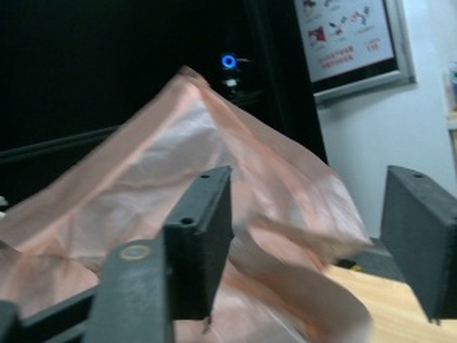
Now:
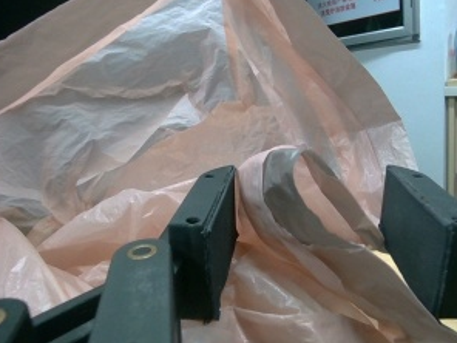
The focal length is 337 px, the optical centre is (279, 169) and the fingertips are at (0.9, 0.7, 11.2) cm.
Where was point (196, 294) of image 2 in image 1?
[191, 296]
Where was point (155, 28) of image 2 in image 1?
[173, 136]
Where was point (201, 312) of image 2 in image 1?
[195, 314]
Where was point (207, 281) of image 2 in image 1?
[201, 283]
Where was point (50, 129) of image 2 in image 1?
[109, 210]
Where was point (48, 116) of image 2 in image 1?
[108, 202]
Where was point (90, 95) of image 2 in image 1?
[133, 186]
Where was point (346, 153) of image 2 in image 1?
[306, 205]
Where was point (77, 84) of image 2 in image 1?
[125, 179]
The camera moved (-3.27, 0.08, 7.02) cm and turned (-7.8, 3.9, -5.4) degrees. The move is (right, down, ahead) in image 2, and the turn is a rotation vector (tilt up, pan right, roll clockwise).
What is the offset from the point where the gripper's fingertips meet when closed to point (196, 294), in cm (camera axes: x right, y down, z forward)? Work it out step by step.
Same point in image 1: (191, 296)
Lens distortion: small
With the camera's turn undone = (191, 296) rotated by (7.8, -3.9, 5.4) degrees = (161, 238)
Parallax in y = 238 - 294 = -56 px
Pixels from centre = 238 - 169 = 69 px
Depth = (focal length × move down - pixels from centre × move ahead) / parallax = (337 × 0.08 - 69 × 7.02) / (-56) = (26.96 - 484.38) / (-56) = -457.42 / (-56) = 8.2 cm
Right of the camera = (x - centre x) × depth / focal length = (196 - 279) × 8.2 / 337 = -2.0 cm
Down from the camera = (y - centre y) × depth / focal length = (294 - 169) × 8.2 / 337 = 3.0 cm
Offset = (right, down, depth) - fingertips = (-2.0, 3.0, 8.2) - (0.9, 0.7, 11.2) = (-2.9, 2.3, -3.0) cm
Would the fingertips close on that exact spot? maybe
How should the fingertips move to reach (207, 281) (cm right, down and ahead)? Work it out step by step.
Same point in image 1: (201, 283)
Lens distortion: small
With the camera's turn undone = (201, 283) rotated by (7.8, -3.9, 5.4) degrees = (171, 227)
Parallax in y = 227 - 281 = -54 px
Pixels from centre = 227 - 169 = 58 px
Depth = (focal length × move down - pixels from centre × move ahead) / parallax = (337 × 0.08 - 58 × 7.02) / (-54) = (26.96 - 407.16) / (-54) = -380.2 / (-54) = 7.0 cm
Right of the camera = (x - centre x) × depth / focal length = (207 - 279) × 7.0 / 337 = -1.5 cm
Down from the camera = (y - centre y) × depth / focal length = (281 - 169) × 7.0 / 337 = 2.3 cm
Offset = (right, down, depth) - fingertips = (-1.5, 2.3, 7.0) - (0.9, 0.7, 11.2) = (-2.4, 1.6, -4.2) cm
Would the fingertips close on that exact spot? maybe
